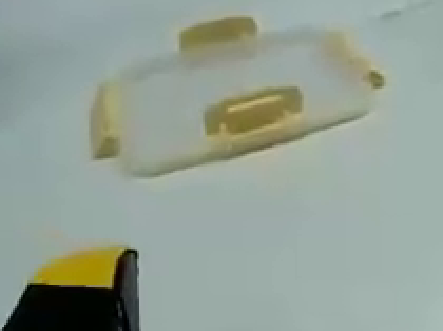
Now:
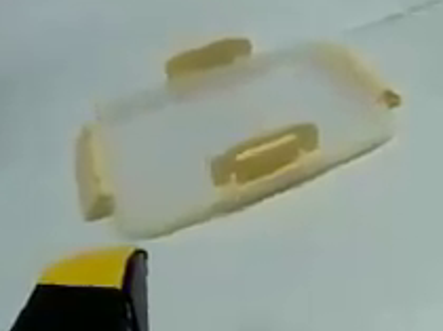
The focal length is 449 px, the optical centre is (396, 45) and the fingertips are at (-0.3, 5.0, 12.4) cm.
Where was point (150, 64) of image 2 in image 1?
[166, 34]
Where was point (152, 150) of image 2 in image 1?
[160, 105]
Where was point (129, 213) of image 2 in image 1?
[133, 155]
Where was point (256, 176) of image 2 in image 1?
[245, 129]
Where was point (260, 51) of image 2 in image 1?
[264, 31]
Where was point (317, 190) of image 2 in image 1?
[303, 149]
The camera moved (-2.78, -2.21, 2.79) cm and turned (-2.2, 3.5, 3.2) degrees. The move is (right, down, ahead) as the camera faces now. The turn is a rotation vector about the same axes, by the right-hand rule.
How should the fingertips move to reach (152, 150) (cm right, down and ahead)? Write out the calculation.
In image 1: (160, 105)
Lens distortion: too large to triangulate
Depth by eye ≈ 23.5 cm
Right of the camera ≈ -14.6 cm
Down from the camera ≈ 6.3 cm
Offset = (right, down, depth) - fingertips = (-14.6, 6.3, 23.5) - (-0.3, 5.0, 12.4) = (-14.3, 1.3, 11.1) cm
Between the fingers? no
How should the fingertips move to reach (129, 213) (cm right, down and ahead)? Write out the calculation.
In image 1: (133, 155)
Lens distortion: too large to triangulate
Depth by eye ≈ 19.5 cm
Right of the camera ≈ -14.1 cm
Down from the camera ≈ 9.0 cm
Offset = (right, down, depth) - fingertips = (-14.1, 9.0, 19.5) - (-0.3, 5.0, 12.4) = (-13.8, 4.0, 7.1) cm
Between the fingers? no
